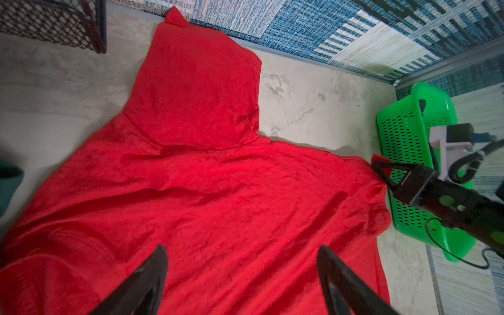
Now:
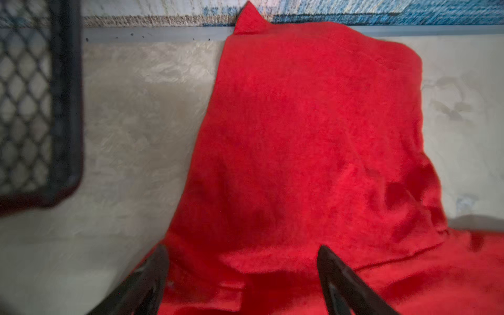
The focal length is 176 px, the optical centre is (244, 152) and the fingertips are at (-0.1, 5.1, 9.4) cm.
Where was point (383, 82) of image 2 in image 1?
[242, 68]
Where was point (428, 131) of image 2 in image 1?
[263, 96]
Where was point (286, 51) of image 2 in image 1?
[194, 39]
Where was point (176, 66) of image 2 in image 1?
[125, 29]
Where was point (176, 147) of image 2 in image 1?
[124, 75]
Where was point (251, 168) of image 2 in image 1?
[170, 94]
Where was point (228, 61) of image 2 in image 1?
[160, 36]
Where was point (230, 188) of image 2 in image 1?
[157, 102]
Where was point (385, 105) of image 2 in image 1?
[242, 79]
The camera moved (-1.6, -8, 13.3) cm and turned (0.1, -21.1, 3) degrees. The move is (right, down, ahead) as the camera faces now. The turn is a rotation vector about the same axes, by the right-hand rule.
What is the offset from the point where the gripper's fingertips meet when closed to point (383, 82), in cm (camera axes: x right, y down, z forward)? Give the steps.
Match in image 1: (242, 68)
Lens distortion: small
With the camera's turn undone = (242, 68) rotated by (-0.1, 21.1, -3) degrees = (305, 62)
Disparity in x = 305 − 383 = -78 px
Pixels from centre = 305 − 244 = 61 px
Depth = (focal length × move right − pixels from centre × move ahead) ÷ disparity = (176 × (-1.6) − 61 × 13.3) ÷ (-78) = (-281.6 − 811.3) ÷ (-78) = -1092.9 ÷ (-78) = 14.0 cm
Right of the camera ≈ 11.2 cm
Down from the camera ≈ -5.2 cm
From the fingertips = (right, down, depth) − fingertips = (11.2, -5.2, 14.0) − (-0.1, 5.1, 9.4) = (11.3, -10.3, 4.6) cm
If I closed now, would that point be between the fingertips? no
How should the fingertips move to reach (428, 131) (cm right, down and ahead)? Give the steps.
Match in image 1: (263, 96)
Lens distortion: small
With the camera's turn undone = (263, 96) rotated by (-0.1, 21.1, -3) degrees = (331, 87)
Disparity in x = 331 − 428 = -97 px
Pixels from centre = 331 − 244 = 87 px
Depth = (focal length × move right − pixels from centre × move ahead) ÷ disparity = (176 × (-1.6) − 87 × 13.3) ÷ (-97) = (-281.6 − 1157.1) ÷ (-97) = -1438.7 ÷ (-97) = 14.8 cm
Right of the camera ≈ 15.6 cm
Down from the camera ≈ -1.6 cm
From the fingertips = (right, down, depth) − fingertips = (15.6, -1.6, 14.8) − (-0.1, 5.1, 9.4) = (15.7, -6.7, 5.4) cm
If I closed now, would that point be between the fingertips? no
